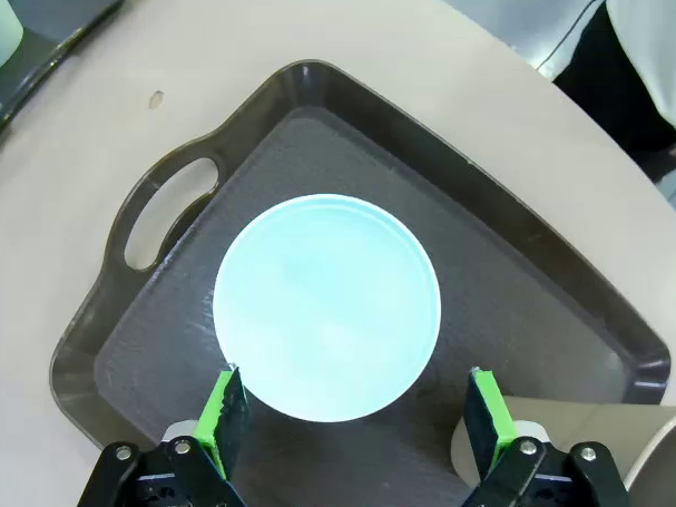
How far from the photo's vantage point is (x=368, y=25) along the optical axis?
295 millimetres

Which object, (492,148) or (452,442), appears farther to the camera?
(492,148)

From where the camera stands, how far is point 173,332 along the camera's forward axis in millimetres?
229

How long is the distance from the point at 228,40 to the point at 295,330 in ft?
0.756

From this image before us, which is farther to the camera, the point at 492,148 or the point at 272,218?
the point at 492,148

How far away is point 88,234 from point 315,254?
0.166 meters

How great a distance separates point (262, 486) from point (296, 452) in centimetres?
3.2

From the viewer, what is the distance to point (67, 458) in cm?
21.0

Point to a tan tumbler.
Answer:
(611, 447)

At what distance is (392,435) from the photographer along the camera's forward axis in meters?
0.232

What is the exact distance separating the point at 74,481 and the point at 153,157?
0.776ft

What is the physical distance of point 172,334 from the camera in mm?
229

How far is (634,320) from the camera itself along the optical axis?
0.253 m

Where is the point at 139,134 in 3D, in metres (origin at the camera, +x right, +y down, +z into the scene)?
(-0.142, -0.086, 0.257)

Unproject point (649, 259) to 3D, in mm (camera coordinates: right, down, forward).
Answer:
(280, 3, 288)

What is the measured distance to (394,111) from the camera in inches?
10.02

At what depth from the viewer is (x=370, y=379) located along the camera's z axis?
0.617 feet

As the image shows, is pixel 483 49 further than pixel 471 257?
Yes
